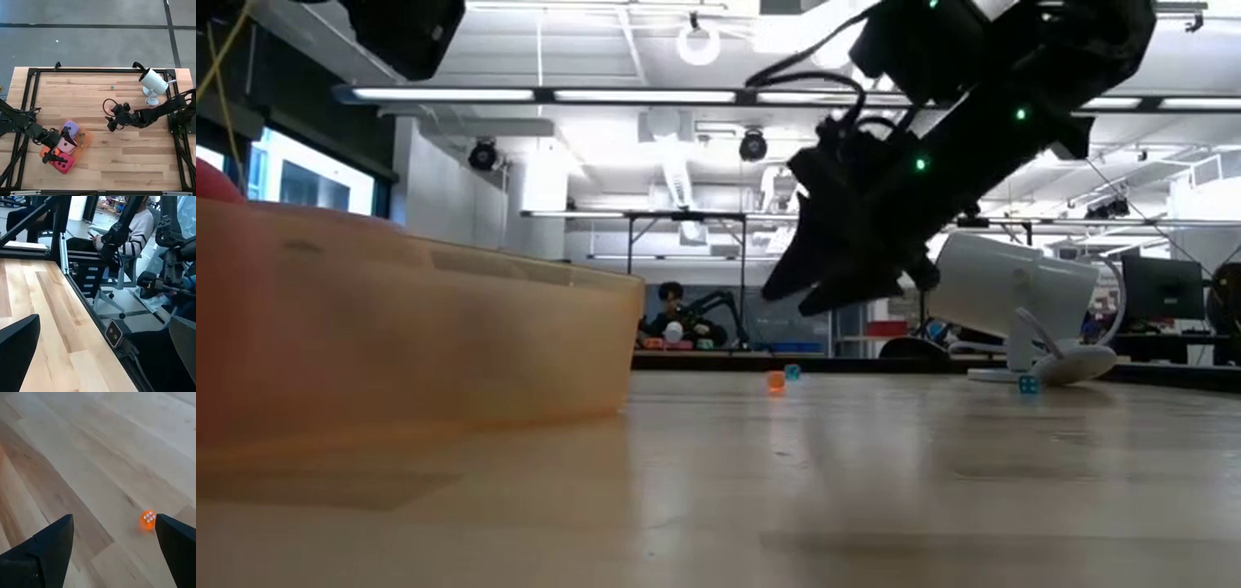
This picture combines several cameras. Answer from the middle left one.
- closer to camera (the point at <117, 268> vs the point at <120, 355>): The point at <120, 355>.
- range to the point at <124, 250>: 56 inches.
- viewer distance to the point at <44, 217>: 26 inches.
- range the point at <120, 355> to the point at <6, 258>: 21 inches.
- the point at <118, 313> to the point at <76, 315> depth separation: 77 inches.
